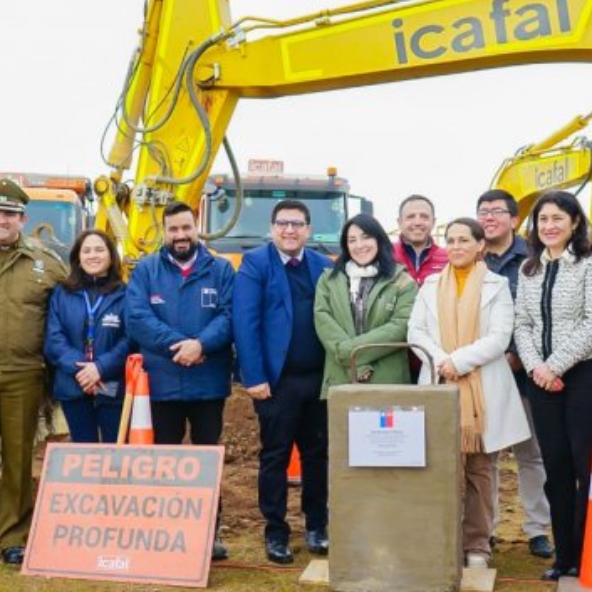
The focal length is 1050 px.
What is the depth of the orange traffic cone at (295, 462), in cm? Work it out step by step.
Edges: (294, 444), (294, 485)
True size: about 32.4 cm
Apparent size = 485 - 444 = 41 px
Distance = focal length * true size / apparent size = 1050 * 32.4 / 41 = 829.8 cm
